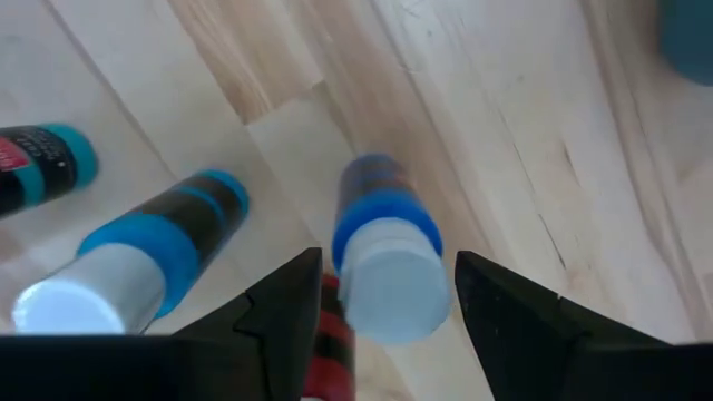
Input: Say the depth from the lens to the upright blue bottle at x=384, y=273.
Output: 3.2 inches
